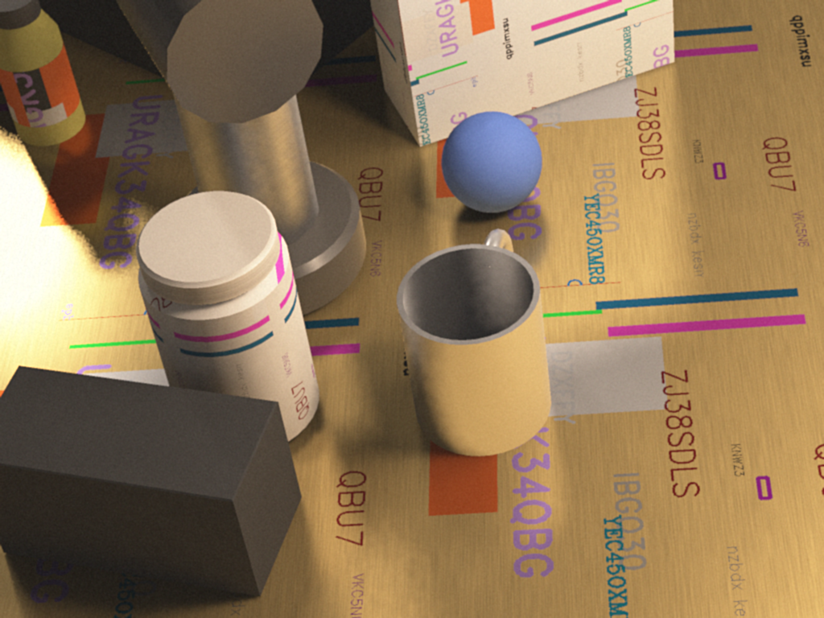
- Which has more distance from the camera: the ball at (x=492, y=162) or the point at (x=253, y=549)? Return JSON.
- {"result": "ball at (x=492, y=162)"}
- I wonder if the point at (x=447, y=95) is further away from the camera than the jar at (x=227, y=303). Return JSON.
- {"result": true}
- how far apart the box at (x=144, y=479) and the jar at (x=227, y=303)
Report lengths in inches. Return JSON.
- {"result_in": 3.6}
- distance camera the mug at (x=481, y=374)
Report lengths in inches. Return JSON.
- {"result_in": 35.7}
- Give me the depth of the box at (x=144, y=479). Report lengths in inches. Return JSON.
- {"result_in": 34.1}
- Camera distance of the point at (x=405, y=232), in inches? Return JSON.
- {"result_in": 42.3}
